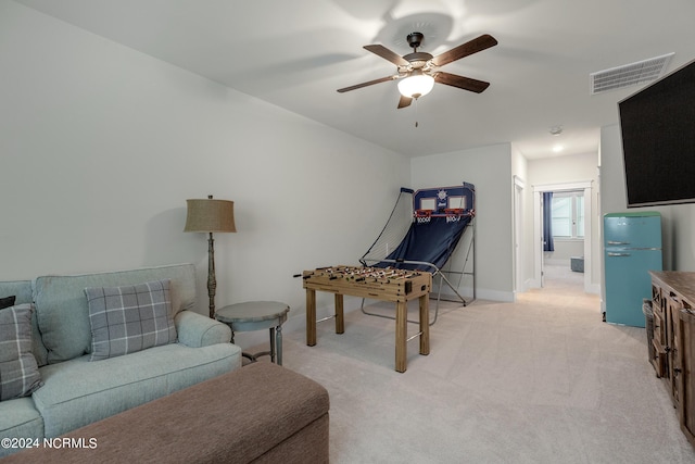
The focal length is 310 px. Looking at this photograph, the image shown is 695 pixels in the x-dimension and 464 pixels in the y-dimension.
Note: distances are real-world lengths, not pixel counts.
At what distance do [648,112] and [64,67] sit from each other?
3.54m

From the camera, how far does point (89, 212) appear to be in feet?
7.18

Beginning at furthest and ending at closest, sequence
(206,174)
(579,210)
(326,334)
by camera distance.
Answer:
(579,210) > (326,334) > (206,174)

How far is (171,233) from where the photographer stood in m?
2.60

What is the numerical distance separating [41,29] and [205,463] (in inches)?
107

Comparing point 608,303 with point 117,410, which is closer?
point 117,410

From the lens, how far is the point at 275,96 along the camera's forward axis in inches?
126

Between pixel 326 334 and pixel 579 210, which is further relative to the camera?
pixel 579 210

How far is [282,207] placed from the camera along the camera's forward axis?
3535 millimetres

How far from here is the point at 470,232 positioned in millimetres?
5371

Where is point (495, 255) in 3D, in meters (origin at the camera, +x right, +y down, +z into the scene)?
(2.42, 0.39, 5.11)

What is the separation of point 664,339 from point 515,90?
7.85 feet

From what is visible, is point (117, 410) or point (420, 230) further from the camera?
point (420, 230)

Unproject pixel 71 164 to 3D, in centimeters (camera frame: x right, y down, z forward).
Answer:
(-187, -46, 212)

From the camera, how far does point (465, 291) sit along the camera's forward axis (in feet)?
17.6

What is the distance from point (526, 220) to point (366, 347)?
4.48m

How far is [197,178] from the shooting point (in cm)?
278

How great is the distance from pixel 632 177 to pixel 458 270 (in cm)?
378

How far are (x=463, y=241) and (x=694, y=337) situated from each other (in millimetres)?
3946

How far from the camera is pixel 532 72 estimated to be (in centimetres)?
273

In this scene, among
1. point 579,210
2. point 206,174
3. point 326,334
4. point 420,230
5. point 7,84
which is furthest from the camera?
point 579,210

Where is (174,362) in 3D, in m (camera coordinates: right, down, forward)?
(-0.94, 0.70, 1.69)

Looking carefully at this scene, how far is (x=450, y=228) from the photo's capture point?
4.80 m
